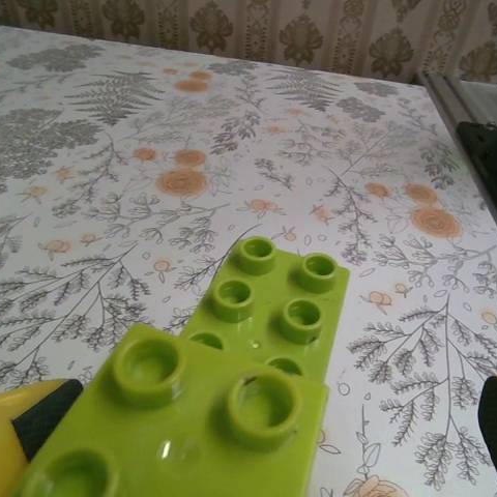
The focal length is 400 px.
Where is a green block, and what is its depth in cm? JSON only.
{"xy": [269, 308], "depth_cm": 9.2}
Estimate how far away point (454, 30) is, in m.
0.590
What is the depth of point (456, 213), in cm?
32.9
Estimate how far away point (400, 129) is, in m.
0.451
